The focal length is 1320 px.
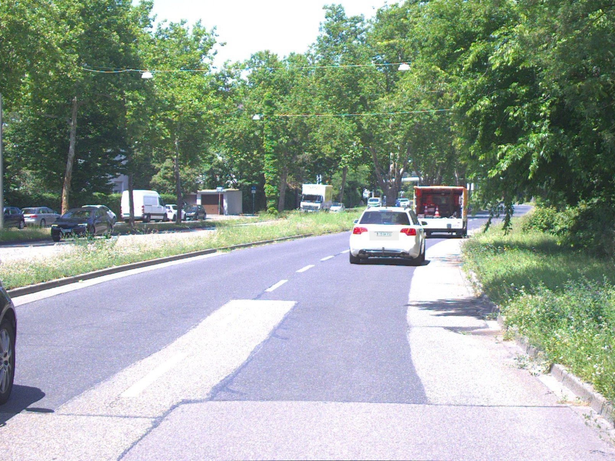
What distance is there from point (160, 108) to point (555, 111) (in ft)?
166

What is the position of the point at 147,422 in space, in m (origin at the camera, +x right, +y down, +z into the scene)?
(-1.07, 1.27, 8.83)

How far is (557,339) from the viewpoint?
40.9ft

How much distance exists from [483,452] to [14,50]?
42.1m

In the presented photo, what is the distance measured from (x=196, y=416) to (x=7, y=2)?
39429 mm

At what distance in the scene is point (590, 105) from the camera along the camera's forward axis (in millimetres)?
27785

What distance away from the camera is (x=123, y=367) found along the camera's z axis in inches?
449

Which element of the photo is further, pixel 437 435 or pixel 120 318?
pixel 120 318

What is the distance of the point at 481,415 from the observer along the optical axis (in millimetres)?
9050

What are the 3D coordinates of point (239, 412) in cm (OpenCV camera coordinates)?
(-47, 125, 916)

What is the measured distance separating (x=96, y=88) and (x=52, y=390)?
57.8m

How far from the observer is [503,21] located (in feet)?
99.7

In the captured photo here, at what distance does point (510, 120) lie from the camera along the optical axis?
99.6ft

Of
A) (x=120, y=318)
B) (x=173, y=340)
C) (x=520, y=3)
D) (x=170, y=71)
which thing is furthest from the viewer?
(x=170, y=71)

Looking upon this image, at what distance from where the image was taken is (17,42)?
49111mm

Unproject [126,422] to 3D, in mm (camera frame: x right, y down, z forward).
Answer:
(-1196, 1260, 8740)

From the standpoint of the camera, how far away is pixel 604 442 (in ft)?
26.6

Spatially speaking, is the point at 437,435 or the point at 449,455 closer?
the point at 449,455

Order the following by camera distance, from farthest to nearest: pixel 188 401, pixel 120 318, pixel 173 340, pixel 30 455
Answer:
1. pixel 120 318
2. pixel 173 340
3. pixel 188 401
4. pixel 30 455

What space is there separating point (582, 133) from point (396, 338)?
1677 cm

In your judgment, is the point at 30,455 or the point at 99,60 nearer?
the point at 30,455

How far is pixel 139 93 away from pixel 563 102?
3899 cm

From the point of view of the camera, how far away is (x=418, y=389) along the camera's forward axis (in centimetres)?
1035
